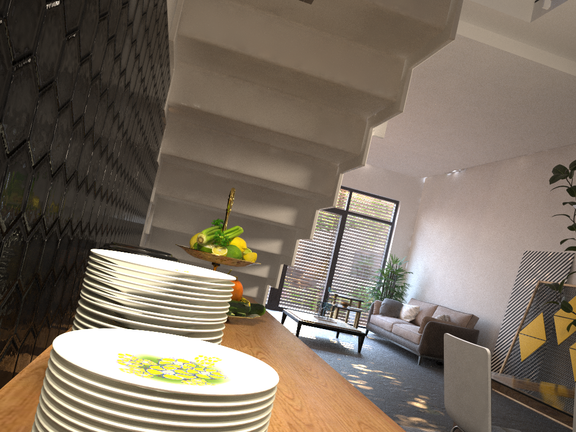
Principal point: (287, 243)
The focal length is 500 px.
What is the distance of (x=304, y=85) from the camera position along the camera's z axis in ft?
6.55

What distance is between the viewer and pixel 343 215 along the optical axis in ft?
35.3

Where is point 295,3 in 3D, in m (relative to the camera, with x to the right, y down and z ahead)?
(0.02, -0.82, 1.71)

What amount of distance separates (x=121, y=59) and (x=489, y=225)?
27.4 ft

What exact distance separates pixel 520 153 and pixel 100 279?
783 centimetres

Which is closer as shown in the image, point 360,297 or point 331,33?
point 331,33

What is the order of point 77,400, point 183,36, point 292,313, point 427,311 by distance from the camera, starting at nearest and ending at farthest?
point 77,400 → point 183,36 → point 292,313 → point 427,311

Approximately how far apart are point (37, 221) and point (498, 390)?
2.81 metres

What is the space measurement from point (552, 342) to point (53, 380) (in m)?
6.81

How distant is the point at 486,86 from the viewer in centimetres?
541

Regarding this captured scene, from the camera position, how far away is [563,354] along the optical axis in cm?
595

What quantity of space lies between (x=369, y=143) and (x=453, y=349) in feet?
3.93

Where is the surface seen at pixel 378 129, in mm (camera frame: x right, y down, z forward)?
(405, -507, 2219)

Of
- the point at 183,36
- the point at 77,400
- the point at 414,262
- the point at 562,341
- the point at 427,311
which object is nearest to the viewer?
the point at 77,400

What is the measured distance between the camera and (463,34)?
14.7 ft

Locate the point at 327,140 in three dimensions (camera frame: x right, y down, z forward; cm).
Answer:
(17, -45, 219)

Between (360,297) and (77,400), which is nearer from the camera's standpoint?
(77,400)

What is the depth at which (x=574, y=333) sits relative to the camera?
20.3 ft

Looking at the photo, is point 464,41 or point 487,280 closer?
point 464,41

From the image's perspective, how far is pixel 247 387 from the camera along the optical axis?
45 centimetres

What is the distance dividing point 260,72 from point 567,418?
209 centimetres

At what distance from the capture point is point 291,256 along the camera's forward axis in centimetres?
306

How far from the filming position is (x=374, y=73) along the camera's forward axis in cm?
192
